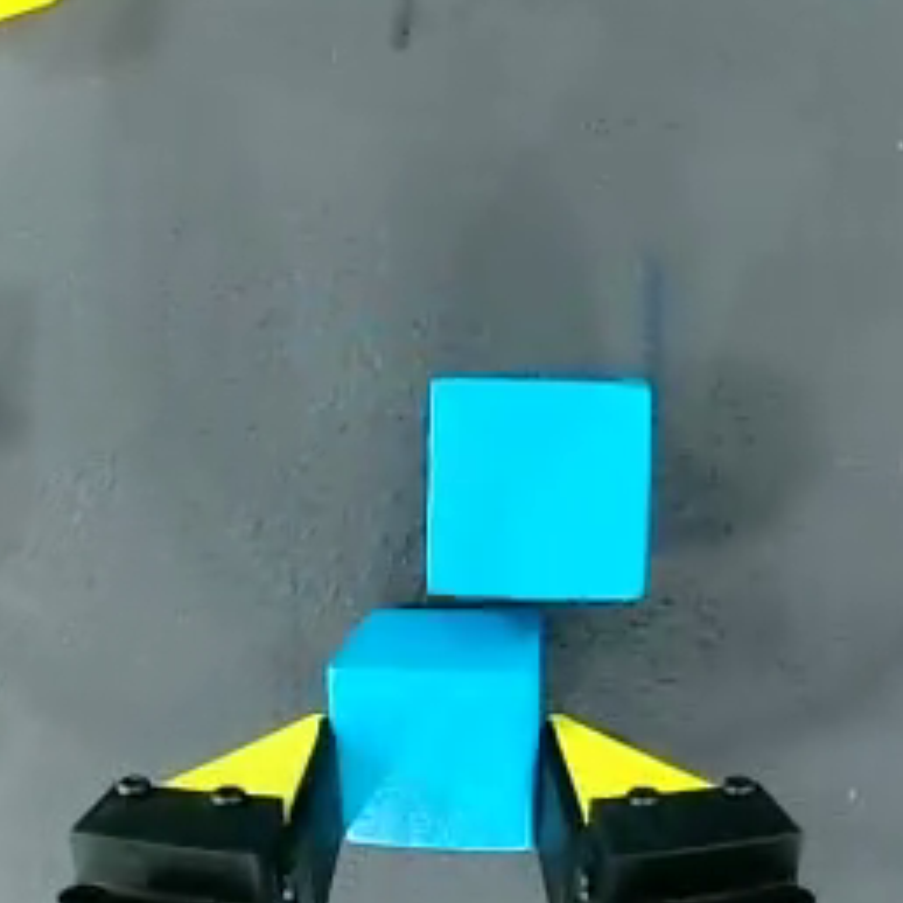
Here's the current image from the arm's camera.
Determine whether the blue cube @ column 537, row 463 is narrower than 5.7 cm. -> Yes.
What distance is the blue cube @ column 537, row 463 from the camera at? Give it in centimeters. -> Looks like 9.6 cm.
